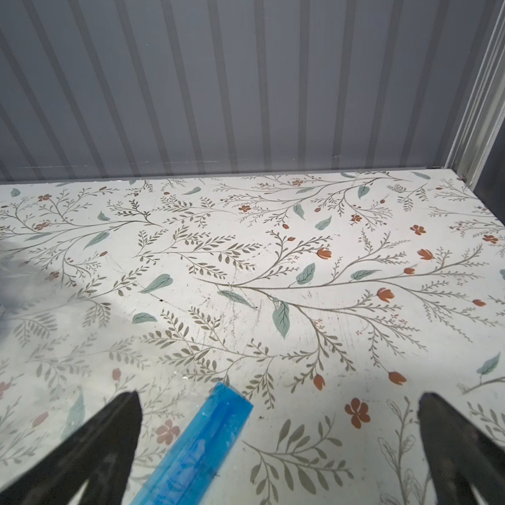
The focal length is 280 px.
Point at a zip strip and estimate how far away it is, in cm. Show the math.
Pixel: (205, 442)
Edges: (175, 442), (217, 472)
Size in pixels = sqrt((217 - 175)^2 + (472 - 442)^2) = 52 px
Actual size ≈ 3.2 cm
Depth = focal length * actual size / size in pixels = 280 * 3.2 / 52 = 17.2 cm
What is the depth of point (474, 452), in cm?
6.7
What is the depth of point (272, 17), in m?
0.348
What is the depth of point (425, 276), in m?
0.278
